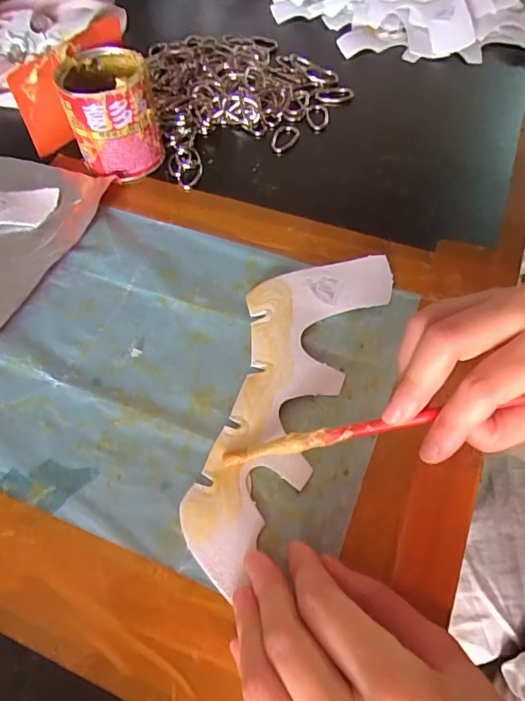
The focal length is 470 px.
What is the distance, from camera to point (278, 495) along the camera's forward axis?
0.238 meters

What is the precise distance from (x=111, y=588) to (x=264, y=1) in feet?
1.913

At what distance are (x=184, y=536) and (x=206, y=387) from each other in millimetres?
83

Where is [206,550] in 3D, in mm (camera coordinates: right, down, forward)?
(-27, 95, 223)

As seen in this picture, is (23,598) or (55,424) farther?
(55,424)

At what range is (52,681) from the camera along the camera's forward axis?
0.200 m

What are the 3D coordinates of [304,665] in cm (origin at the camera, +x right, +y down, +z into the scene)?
(1.5, 11.0, 16.3)

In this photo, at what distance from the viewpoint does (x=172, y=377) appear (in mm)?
278

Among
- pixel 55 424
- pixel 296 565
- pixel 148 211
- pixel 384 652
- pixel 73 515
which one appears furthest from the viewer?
pixel 148 211

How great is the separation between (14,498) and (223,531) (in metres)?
0.111

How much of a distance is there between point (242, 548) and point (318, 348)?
121 mm

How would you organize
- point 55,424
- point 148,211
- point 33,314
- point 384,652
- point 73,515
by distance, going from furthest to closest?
point 148,211 → point 33,314 → point 55,424 → point 73,515 → point 384,652

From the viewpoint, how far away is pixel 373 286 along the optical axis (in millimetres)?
305

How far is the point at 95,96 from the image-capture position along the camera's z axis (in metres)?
0.317

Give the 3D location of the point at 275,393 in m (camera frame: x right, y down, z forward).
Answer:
(0.007, 0.024, 0.264)

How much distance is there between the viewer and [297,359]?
10.75 inches

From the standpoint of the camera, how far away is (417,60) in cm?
46.8

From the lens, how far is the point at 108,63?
354 millimetres

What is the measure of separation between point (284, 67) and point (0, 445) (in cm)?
41.2

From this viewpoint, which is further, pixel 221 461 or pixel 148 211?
pixel 148 211

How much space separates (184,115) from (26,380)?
0.252 metres

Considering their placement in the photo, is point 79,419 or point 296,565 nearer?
point 296,565

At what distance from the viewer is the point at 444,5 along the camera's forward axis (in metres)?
0.467
